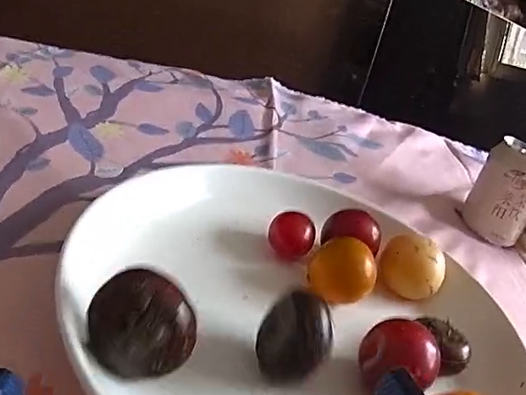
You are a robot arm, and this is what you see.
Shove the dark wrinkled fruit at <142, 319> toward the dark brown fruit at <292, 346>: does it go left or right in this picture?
right
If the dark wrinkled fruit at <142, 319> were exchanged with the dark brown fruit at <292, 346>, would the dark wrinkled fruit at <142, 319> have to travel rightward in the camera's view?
yes
